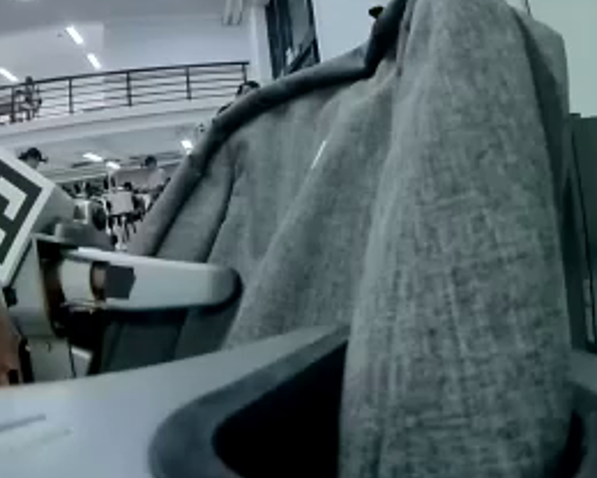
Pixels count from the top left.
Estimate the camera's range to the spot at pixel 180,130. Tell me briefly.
6.39 metres from the camera.

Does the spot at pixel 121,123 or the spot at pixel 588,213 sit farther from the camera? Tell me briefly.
The spot at pixel 121,123 is further.

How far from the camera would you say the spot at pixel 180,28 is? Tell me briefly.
It's 6.17 metres away.

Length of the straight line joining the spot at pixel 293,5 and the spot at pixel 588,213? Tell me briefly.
Roughly 5.53 metres.

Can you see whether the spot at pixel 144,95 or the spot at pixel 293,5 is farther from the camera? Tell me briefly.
The spot at pixel 144,95.

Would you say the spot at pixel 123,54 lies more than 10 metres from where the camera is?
No

